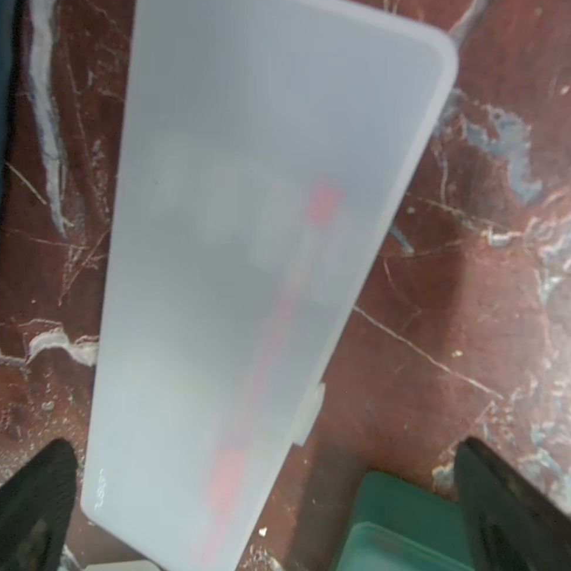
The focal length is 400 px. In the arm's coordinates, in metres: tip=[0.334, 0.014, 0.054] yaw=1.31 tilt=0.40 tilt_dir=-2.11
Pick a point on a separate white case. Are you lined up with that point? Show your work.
Separate white case: pixel (289, 89)
Spot straight below the gripper: (310, 357)
Offset right in the image ≈ -0.009 m
Offset up in the image ≈ 0.078 m
Image right, in the arm's axes = (cos(yaw), sin(yaw)) = (cos(1.31), sin(1.31)) = (0.258, 0.966)
Image up, in the arm's axes = (-sin(yaw), cos(yaw)) = (-0.966, 0.258)
Move = offset right × image right + offset up × image up = -0.009 × (0.258, 0.966) + 0.078 × (-0.966, 0.258) = (-0.078, 0.011) m
Goal = tip + move = (0.334, 0.014) + (-0.078, 0.011) = (0.256, 0.025) m
Distance to move = √((-0.078)² + 0.011²) = 0.079 m
Lined up (within 0.02 m)? 0.079 ≥ 0.02, so no
